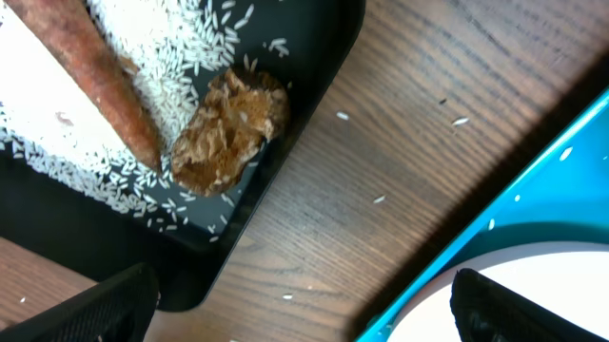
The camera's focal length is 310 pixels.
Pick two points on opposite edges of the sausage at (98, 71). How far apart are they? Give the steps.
Physical size ≈ 2.0 cm
Opposite edges: (79, 87), (114, 58)
Apparent size = √((114 − 79)² + (87 − 58)²) = 45 px
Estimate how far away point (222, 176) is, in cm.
14.4
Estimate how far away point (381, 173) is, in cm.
16.2
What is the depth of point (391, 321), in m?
0.179
